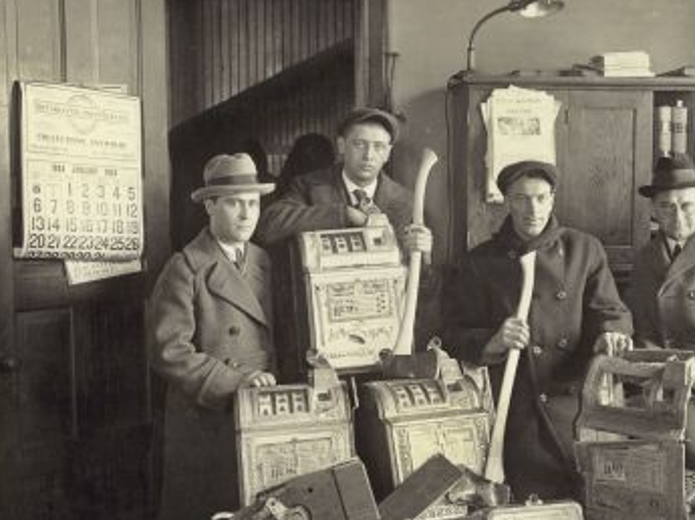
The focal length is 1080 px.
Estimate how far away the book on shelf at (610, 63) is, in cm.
469.9
